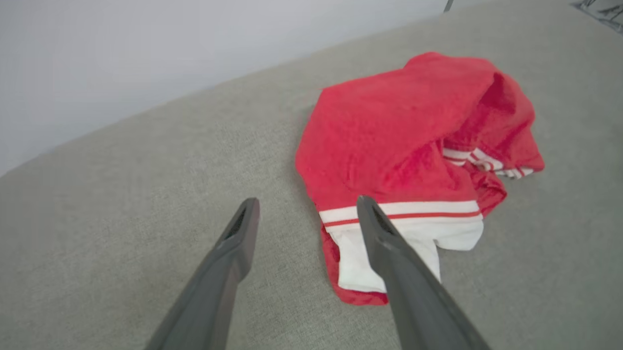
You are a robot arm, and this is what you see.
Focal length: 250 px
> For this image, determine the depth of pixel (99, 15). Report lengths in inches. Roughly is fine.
approximately 12in
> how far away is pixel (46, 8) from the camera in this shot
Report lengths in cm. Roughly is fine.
approximately 27cm
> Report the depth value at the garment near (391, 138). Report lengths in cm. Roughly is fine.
approximately 20cm
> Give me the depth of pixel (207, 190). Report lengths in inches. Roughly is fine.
approximately 10in
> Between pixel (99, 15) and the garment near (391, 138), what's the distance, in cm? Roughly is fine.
approximately 41cm
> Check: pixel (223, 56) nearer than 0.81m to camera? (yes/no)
yes
